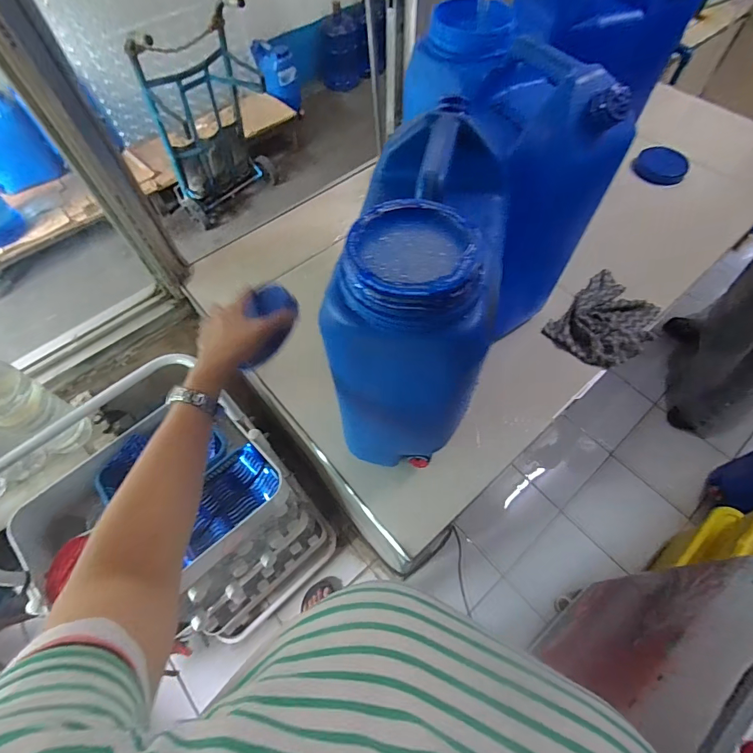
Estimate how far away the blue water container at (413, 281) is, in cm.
51.0
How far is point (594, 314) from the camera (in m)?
0.783
